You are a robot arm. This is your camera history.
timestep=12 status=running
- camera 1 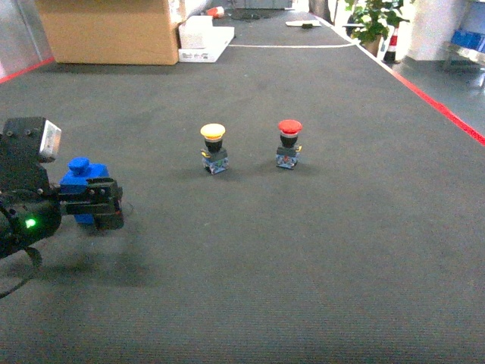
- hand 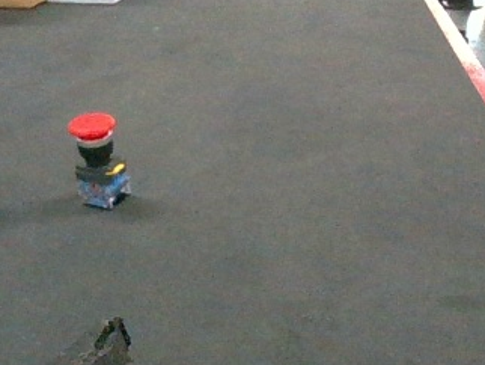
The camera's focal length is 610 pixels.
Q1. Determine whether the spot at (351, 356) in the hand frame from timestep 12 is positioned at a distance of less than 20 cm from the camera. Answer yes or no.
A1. No

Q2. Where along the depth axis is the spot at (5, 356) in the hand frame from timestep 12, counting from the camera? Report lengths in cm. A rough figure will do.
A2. 40 cm

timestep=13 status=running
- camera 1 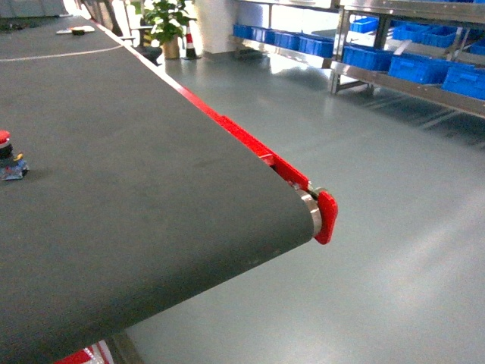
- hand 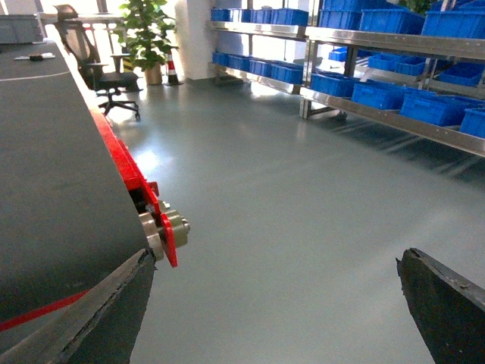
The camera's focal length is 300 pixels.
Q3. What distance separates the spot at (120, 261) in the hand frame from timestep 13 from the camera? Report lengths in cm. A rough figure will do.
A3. 45 cm

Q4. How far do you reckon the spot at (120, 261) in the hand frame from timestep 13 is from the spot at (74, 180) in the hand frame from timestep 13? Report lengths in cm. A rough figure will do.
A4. 23 cm

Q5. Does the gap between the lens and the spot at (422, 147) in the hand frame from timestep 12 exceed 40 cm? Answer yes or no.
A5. Yes

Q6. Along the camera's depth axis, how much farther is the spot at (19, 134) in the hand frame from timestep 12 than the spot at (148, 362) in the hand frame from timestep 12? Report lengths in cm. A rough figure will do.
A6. 32 cm

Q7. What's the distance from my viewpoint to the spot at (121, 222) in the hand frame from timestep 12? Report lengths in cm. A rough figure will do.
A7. 54 cm

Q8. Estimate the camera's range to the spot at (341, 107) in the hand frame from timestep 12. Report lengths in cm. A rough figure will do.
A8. 75 cm

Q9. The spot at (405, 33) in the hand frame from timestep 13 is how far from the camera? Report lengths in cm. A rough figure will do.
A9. 221 cm

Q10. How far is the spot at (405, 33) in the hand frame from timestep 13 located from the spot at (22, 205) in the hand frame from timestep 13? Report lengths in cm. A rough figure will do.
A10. 256 cm

